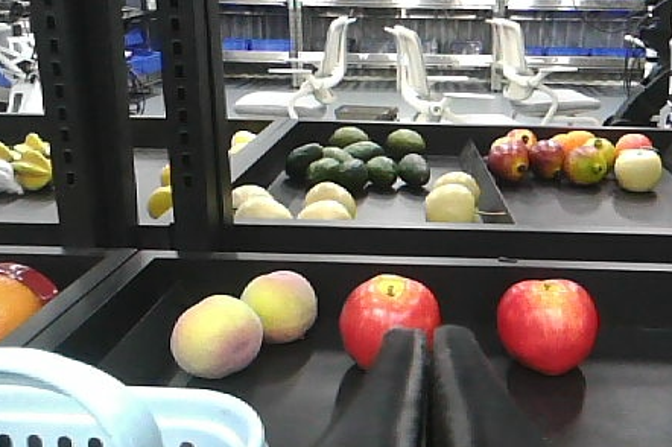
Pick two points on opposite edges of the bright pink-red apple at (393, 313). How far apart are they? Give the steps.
Actual size ≈ 9.5 cm
Opposite edges: (341, 334), (434, 297)
Apparent size = √((434 - 341)² + (334 - 297)²) = 100 px
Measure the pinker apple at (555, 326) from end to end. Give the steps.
Actual size ≈ 9.5 cm
Opposite edges: (497, 326), (598, 326)
Apparent size = 598 - 497 = 101 px
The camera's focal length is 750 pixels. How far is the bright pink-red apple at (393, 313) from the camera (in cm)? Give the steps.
Distance from the camera = focal length · actual size / apparent size = 750 · 9.5 / 100 = 71.2 cm
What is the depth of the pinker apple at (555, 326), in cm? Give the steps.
Distance from the camera = focal length · actual size / apparent size = 750 · 9.5 / 101 = 70.5 cm
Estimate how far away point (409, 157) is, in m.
1.366
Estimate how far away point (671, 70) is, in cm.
227.5
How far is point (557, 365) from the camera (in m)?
0.708
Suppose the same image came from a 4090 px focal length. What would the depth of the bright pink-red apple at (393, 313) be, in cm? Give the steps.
Distance from the camera = focal length · actual size / apparent size = 4090 · 9.5 / 100 = 388.6 cm
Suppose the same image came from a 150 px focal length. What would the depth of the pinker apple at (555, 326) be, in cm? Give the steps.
Distance from the camera = focal length · actual size / apparent size = 150 · 9.5 / 101 = 14.1 cm
